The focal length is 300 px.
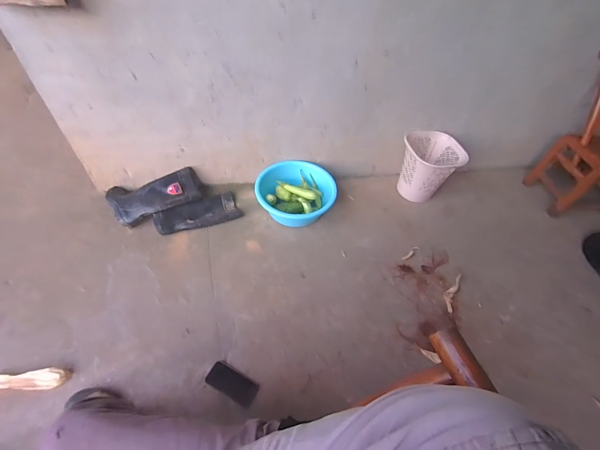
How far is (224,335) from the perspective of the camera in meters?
1.058

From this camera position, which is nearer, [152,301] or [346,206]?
[152,301]

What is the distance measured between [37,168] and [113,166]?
0.513m

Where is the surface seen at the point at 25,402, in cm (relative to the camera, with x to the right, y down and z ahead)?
(-79.1, 51.4, 87.8)

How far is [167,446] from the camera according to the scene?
1.546ft

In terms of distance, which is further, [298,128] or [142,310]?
[298,128]

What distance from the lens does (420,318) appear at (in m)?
1.177

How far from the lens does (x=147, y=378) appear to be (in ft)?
3.159

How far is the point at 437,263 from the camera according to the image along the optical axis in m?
1.329

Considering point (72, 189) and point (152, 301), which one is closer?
point (152, 301)

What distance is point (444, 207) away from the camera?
1470mm

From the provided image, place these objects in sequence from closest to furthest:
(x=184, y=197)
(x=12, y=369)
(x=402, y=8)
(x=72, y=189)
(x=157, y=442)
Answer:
1. (x=157, y=442)
2. (x=12, y=369)
3. (x=402, y=8)
4. (x=184, y=197)
5. (x=72, y=189)

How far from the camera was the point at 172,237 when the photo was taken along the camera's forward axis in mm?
1292

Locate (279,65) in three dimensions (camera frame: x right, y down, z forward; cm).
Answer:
(-7.7, -59.1, 112.4)

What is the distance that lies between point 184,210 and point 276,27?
79.3cm

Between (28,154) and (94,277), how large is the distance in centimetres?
88.7

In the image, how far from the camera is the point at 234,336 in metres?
1.056

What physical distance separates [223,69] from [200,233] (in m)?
0.657

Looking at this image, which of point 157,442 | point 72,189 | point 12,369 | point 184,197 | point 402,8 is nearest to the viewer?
point 157,442

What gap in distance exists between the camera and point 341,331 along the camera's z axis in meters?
1.095

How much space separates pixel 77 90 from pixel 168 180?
45.7 centimetres

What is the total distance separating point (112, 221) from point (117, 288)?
0.361 metres

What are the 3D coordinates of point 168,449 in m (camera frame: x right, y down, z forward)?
(-0.202, 0.347, 0.469)
